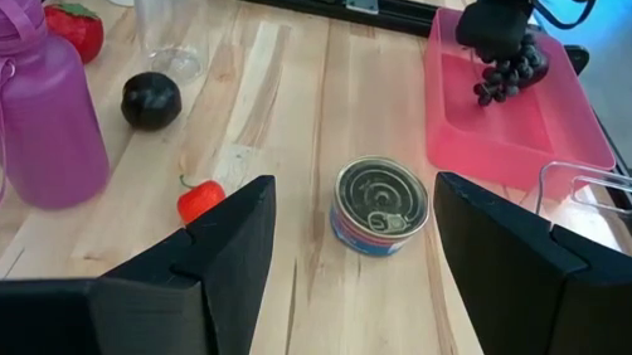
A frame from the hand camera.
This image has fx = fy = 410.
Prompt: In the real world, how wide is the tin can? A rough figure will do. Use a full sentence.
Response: For the tin can, the width is 8 cm.

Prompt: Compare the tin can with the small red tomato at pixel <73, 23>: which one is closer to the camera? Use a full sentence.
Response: Of the tin can and the small red tomato at pixel <73, 23>, the camera is closer to the tin can.

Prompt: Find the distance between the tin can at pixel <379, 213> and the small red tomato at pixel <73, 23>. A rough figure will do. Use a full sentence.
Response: In the real scene, the tin can at pixel <379, 213> and the small red tomato at pixel <73, 23> are separated by 37 cm, point to point.

